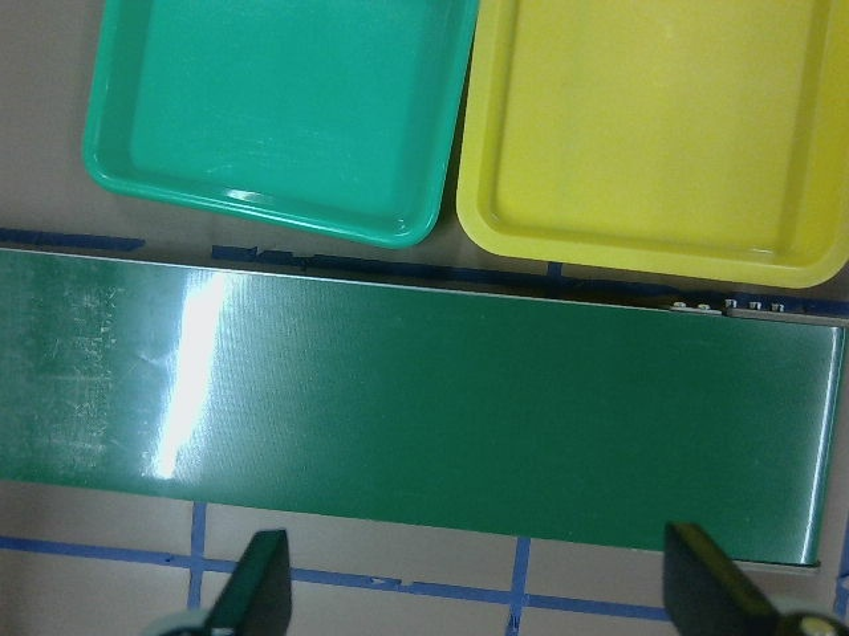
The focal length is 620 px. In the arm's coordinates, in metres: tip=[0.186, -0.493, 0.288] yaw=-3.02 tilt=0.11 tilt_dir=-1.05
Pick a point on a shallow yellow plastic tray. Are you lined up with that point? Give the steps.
Shallow yellow plastic tray: at (650, 135)
Going straight down, the gripper lands at: (464, 407)
Gap right in the image ~ 0.134 m
Gap up in the image ~ 0.177 m
Image right, in the arm's axes = (cos(yaw), sin(yaw)) = (cos(-3.02), sin(-3.02)) = (-0.993, -0.121)
Image up, in the arm's axes = (-sin(yaw), cos(yaw)) = (0.121, -0.993)
Move = gap right * image right + gap up * image up = 0.134 * (-0.993, -0.121) + 0.177 * (0.121, -0.993) = (-0.112, -0.192) m
Target = tip + move = (0.186, -0.493) + (-0.112, -0.192) = (0.074, -0.685) m
Length of the move = sqrt((-0.112)**2 + (-0.192)**2) = 0.222 m
Lined up (within 0.02 m)? 0.222 >= 0.02, so no
